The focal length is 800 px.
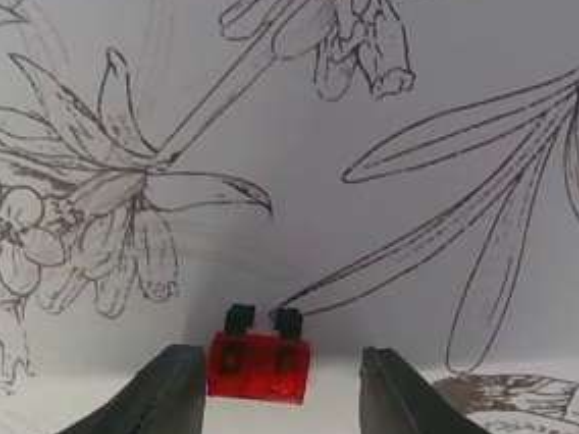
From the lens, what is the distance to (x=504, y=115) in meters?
0.14

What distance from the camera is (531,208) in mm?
145

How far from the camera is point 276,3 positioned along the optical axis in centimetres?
13.1

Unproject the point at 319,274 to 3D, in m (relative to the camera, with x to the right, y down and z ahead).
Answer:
(0.005, 0.011, 0.147)

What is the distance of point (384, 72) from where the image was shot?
0.14 metres

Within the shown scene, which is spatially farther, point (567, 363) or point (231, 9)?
point (567, 363)

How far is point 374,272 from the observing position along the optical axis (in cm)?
14.7

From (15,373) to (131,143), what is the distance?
0.167 ft

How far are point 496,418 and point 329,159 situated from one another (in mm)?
65

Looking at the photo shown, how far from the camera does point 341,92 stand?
0.446ft

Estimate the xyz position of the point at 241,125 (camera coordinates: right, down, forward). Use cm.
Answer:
(-0.8, -1.5, 13.7)

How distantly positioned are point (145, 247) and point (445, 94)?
0.06 meters

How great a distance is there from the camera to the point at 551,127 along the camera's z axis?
0.458ft

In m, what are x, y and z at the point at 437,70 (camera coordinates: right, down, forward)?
(0.025, -0.024, 0.136)

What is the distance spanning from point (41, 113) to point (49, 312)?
0.121 feet

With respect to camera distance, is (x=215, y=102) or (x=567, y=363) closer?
(x=215, y=102)

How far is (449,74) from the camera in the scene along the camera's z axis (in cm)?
13.6

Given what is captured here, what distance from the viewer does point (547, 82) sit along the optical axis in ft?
0.45

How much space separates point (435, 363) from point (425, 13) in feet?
0.22

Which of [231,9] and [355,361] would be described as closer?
[231,9]
